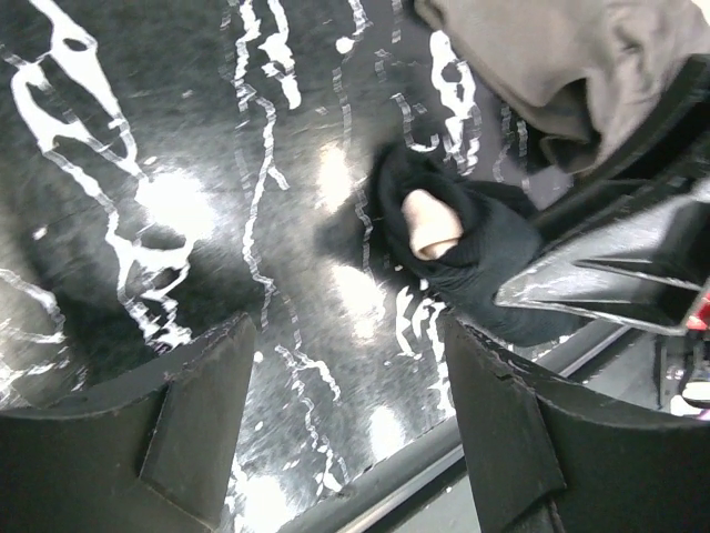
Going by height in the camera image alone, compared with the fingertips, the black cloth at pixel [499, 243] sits higher.
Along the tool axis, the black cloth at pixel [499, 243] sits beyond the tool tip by 3.5 cm.
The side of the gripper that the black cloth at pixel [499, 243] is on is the right.
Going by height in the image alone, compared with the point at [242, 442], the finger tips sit higher.
